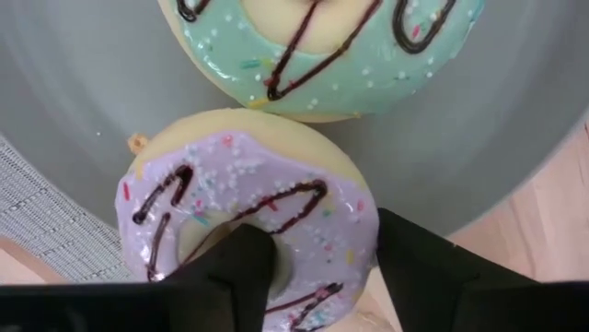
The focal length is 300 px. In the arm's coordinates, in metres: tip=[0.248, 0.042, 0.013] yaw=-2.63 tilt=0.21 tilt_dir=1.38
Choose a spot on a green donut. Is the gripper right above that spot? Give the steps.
Green donut: pixel (321, 46)
Spot straight below the gripper: (324, 218)
Error right in the image ≈ -0.003 m
Error up in the image ≈ 0.060 m
Image right, in the arm's axes = (cos(yaw), sin(yaw)) = (cos(-2.63), sin(-2.63)) = (-0.872, -0.490)
Image up, in the arm's axes = (-sin(yaw), cos(yaw)) = (0.490, -0.872)
Move = error right * image right + error up * image up = -0.003 * (-0.872, -0.490) + 0.060 * (0.490, -0.872) = (0.032, -0.051) m
New position = tip + move = (0.248, 0.042) + (0.032, -0.051) = (0.280, -0.009) m
Length of the move = sqrt(0.032^2 + (-0.051)^2) = 0.060 m
Lined up (within 0.02 m)? 0.060 >= 0.02, so no
